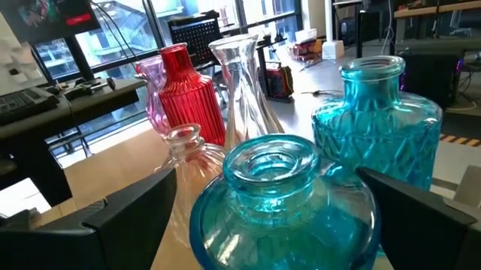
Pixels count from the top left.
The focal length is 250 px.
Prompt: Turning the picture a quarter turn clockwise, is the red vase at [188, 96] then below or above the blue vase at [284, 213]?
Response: above

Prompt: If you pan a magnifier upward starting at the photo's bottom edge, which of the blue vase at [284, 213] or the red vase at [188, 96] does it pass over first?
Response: the blue vase

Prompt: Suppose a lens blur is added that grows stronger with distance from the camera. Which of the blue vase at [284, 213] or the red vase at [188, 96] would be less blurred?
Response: the blue vase

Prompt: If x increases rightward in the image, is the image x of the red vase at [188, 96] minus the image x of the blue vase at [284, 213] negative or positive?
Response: negative

